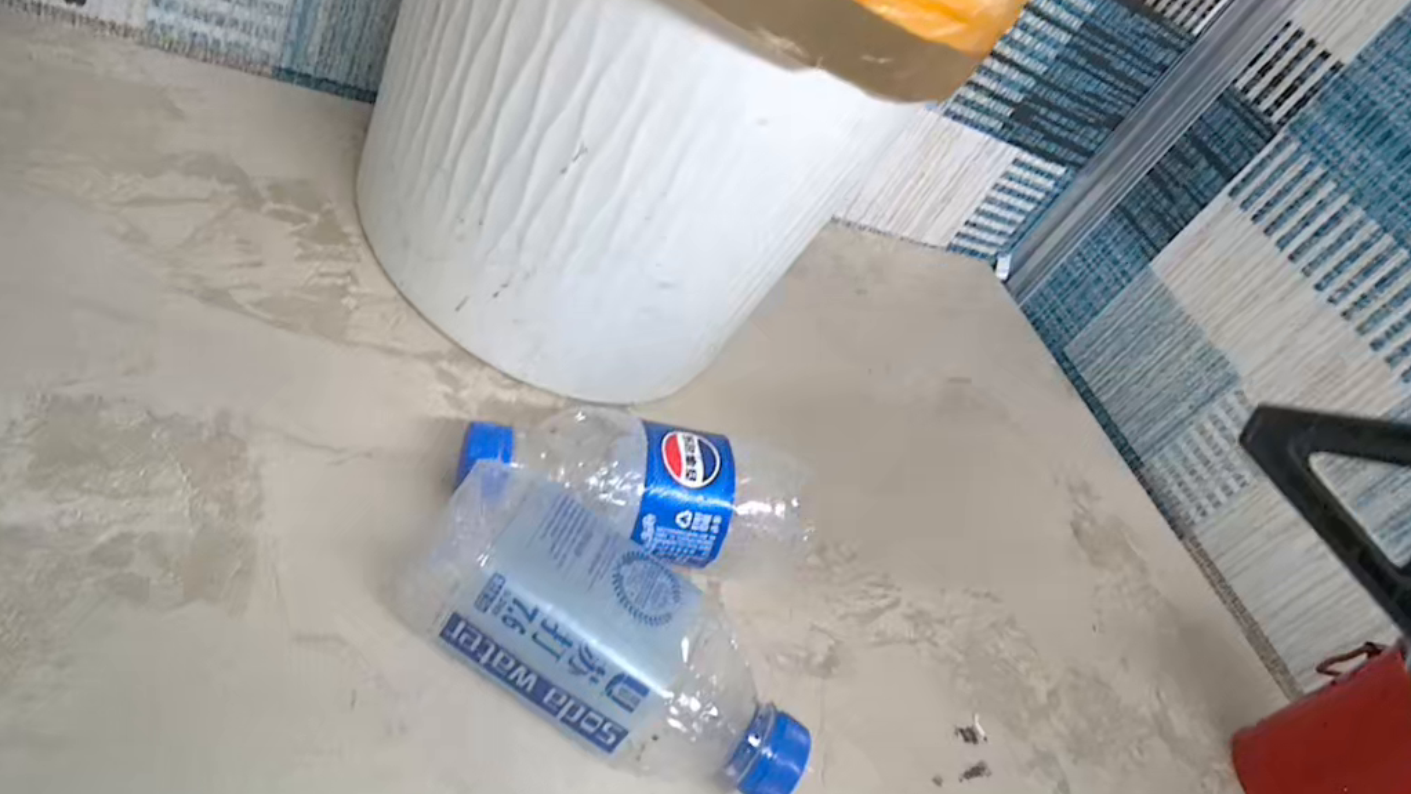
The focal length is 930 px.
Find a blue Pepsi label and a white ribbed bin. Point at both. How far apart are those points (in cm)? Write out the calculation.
Blue Pepsi label: pixel (684, 519), depth ≈ 39.0 cm
White ribbed bin: pixel (601, 174), depth ≈ 37.7 cm
Difference in the image plane ≈ 13.7 cm
Depth difference = 39.0 - 37.7 = 1.3 cm
Distance = sqrt(difference in the image plane^2 + depth difference^2) = sqrt(13.7^2 + 1.3^2) = 13.8 cm
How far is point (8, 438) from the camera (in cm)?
31.2
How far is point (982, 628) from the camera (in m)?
0.531
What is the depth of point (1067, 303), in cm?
91.1
